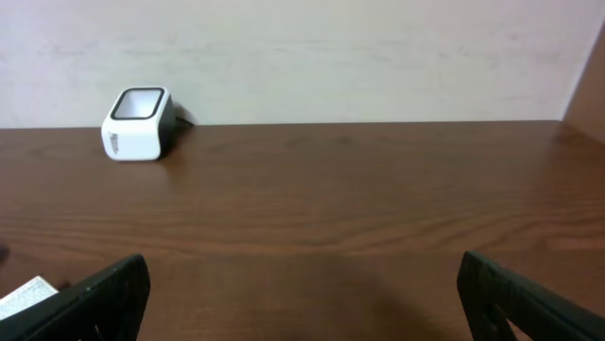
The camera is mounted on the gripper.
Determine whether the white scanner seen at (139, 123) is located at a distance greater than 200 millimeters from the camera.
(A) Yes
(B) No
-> (A) Yes
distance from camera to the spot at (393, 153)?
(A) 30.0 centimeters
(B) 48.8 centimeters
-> (B) 48.8 centimeters
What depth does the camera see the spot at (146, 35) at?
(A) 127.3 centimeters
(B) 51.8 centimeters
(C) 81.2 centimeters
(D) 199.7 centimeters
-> (B) 51.8 centimeters
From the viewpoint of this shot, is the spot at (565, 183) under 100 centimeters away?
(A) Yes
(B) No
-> (A) Yes
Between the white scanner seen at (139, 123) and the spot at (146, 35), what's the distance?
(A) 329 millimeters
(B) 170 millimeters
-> (B) 170 millimeters
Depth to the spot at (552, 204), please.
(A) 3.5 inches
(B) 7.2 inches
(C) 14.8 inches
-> (C) 14.8 inches
